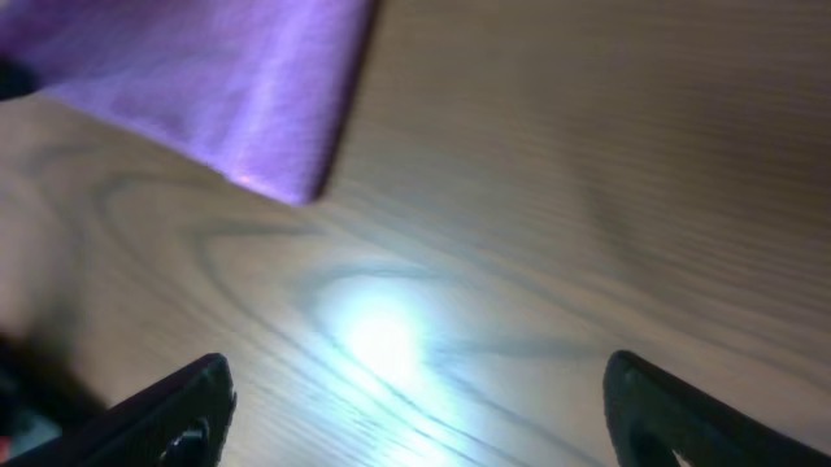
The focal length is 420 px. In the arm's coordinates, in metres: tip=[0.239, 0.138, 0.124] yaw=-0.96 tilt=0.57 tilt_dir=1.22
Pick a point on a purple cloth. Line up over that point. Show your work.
Purple cloth: pixel (217, 73)
Where the gripper would land: (501, 305)
Gap right in the image ~ -0.194 m
Gap up in the image ~ 0.152 m
Image right, in the arm's axes = (cos(yaw), sin(yaw)) = (cos(-0.96), sin(-0.96)) = (0.574, -0.819)
Image up, in the arm's axes = (-sin(yaw), cos(yaw)) = (0.819, 0.574)
Move = gap right * image right + gap up * image up = -0.194 * (0.574, -0.819) + 0.152 * (0.819, 0.574) = (0.013, 0.246) m
New position = tip + move = (0.239, 0.138) + (0.013, 0.246) = (0.252, 0.384) m
Length of the move = sqrt(0.013**2 + 0.246**2) = 0.246 m
Lined up before the move (within 0.02 m)? 0.246 >= 0.02, so no
